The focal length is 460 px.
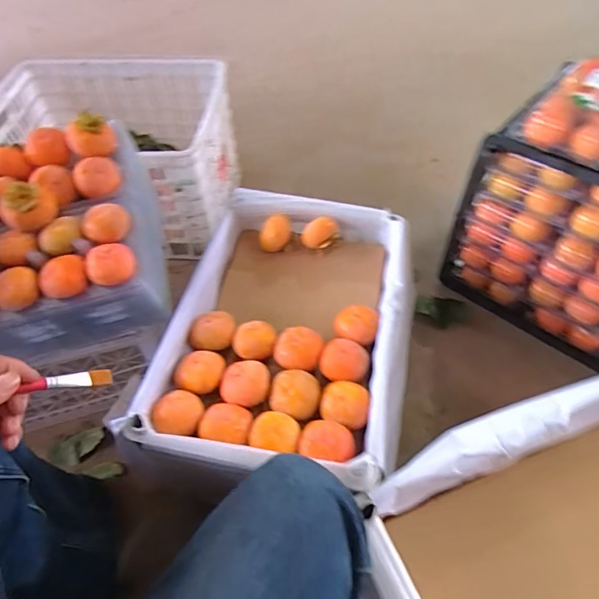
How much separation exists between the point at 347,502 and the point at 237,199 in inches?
19.44

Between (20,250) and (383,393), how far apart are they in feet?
1.599

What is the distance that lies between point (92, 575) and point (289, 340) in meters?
0.365

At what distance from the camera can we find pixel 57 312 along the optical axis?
57.8 centimetres

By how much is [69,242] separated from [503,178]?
2.082 feet

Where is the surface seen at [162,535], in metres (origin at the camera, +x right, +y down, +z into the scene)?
(-0.198, 0.341, 0.660)

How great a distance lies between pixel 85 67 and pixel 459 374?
98.5cm

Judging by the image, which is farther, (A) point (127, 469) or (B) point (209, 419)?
(A) point (127, 469)

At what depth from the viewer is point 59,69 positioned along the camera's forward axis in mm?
980

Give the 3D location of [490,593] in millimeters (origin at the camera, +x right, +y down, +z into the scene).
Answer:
(195, 299, 464)

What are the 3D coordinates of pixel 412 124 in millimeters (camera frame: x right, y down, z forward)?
(325, -502, 1307)

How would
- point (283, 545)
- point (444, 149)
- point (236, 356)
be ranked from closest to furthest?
point (283, 545) → point (236, 356) → point (444, 149)

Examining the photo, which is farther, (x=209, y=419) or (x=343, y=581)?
(x=209, y=419)

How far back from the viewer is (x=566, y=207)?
68.3 cm

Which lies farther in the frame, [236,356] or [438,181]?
[438,181]

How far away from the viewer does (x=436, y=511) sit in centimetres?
50.9

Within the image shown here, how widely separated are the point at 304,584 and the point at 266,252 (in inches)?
19.20

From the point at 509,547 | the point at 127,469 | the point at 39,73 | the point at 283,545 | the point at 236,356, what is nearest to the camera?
the point at 283,545

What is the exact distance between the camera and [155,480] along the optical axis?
0.710 m

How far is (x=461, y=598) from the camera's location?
0.464m

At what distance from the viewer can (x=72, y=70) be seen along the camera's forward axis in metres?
0.980

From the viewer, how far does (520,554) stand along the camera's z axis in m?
0.482

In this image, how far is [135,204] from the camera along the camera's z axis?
24.98 inches
